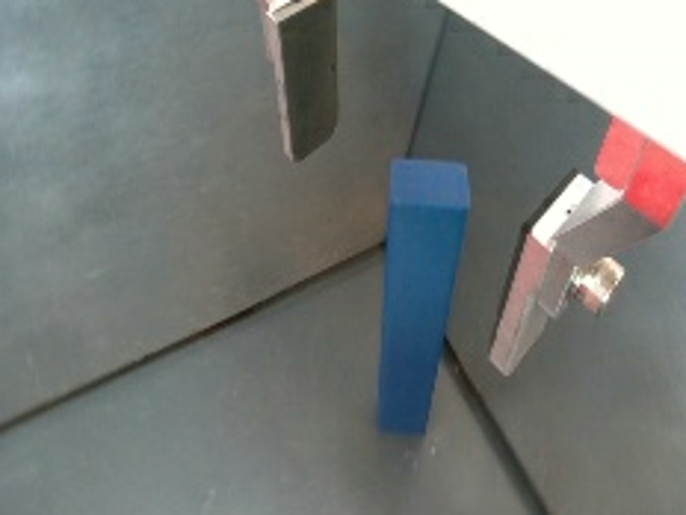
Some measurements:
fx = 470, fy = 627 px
The longest measurement of the blue bar is around 6 in.
The camera is separated from the blue bar by 7 in.
